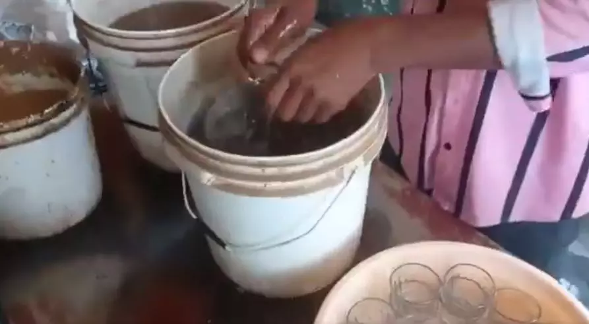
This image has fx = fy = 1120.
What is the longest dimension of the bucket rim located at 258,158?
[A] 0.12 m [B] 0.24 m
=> B
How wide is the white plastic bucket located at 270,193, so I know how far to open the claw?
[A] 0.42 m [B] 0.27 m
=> B
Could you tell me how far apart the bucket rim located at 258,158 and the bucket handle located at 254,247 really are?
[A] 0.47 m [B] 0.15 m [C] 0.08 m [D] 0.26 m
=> B
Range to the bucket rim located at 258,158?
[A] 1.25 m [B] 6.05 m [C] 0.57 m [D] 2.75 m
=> A
